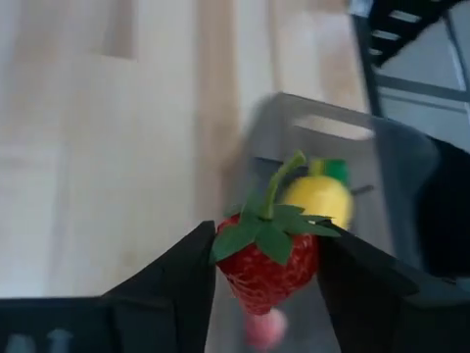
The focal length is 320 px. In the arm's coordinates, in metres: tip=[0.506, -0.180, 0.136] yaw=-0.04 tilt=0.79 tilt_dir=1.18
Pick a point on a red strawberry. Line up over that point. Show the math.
Red strawberry: at (267, 265)
Going straight down, the gripper lands at: (263, 234)
Offset right in the picture ≈ -0.006 m
Offset up in the picture ≈ -0.012 m
Picture right, in the arm's axes = (cos(yaw), sin(yaw)) = (cos(-0.04), sin(-0.04)) = (0.999, -0.040)
Picture up, in the arm's axes = (-sin(yaw), cos(yaw)) = (0.040, 0.999)
Move = offset right × picture right + offset up × picture up = -0.006 × (0.999, -0.040) + (-0.012) × (0.040, 0.999) = (-0.006, -0.012) m
New position = tip + move = (0.506, -0.180) + (-0.006, -0.012) = (0.500, -0.192) m
Length of the move = √((-0.006)² + (-0.012)²) = 0.013 m
Lined up to begin with (within 0.02 m)? 0.013 < 0.02, so yes
